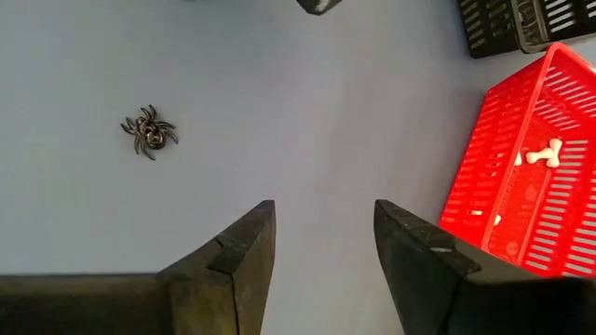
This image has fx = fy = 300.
If you read the photo like a line of English text, does the red basket at 526,98 come after or before the middle?
Answer: after
With the camera held level facing south, which way from centre lies the red basket at 526,98, west or east?
Answer: west
